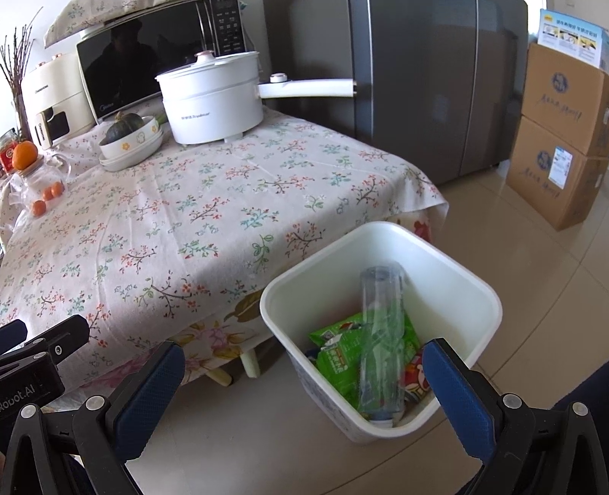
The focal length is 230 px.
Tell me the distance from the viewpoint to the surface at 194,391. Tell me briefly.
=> Roughly 45.9 centimetres from the viewpoint.
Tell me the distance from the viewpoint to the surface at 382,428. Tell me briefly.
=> Roughly 19.3 centimetres from the viewpoint.
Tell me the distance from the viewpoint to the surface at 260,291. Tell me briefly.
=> Roughly 33.9 centimetres from the viewpoint.
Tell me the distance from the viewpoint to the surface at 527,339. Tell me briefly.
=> Roughly 45.8 centimetres from the viewpoint.
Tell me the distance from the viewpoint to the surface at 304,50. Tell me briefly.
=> Roughly 65.4 centimetres from the viewpoint.
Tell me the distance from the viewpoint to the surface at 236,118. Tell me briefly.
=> Roughly 51.6 centimetres from the viewpoint.
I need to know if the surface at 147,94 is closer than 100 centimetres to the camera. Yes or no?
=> Yes
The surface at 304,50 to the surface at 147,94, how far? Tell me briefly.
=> My estimate is 47.9 centimetres.
